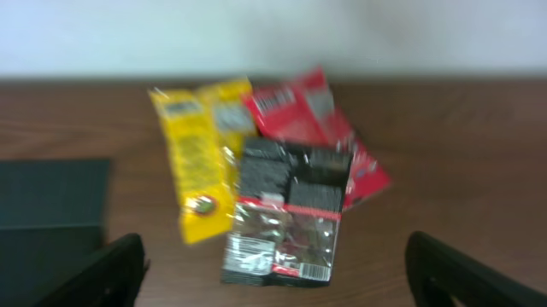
<question>Tell me how wide the yellow packet @ (197,156) is. In metres, please.</question>
<answer>Looks like 0.057 m.</answer>
<question>What's the overall length of the yellow packet @ (197,156) (metres)?</question>
<answer>It comes to about 0.170 m.</answer>
<question>Between the red packet @ (297,115) and the yellow packet @ (197,156), what's the distance (metres)?</question>
<answer>Just about 0.121 m.</answer>
<question>Please report the distance between the lens and the red packet @ (297,115). In metres, please.</question>
<answer>0.319 m or so.</answer>
<question>What's the depth to the yellow packet @ (197,156) (metres)?</question>
<answer>Somewhere near 0.303 m.</answer>
